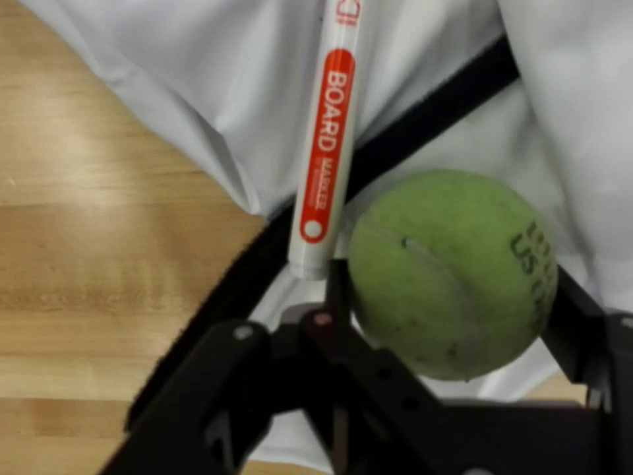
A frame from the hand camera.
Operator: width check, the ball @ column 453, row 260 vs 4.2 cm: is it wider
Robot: Yes
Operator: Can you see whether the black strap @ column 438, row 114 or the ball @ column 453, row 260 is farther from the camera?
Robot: black strap
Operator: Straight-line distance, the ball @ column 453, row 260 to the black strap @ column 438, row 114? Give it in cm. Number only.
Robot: 5.5
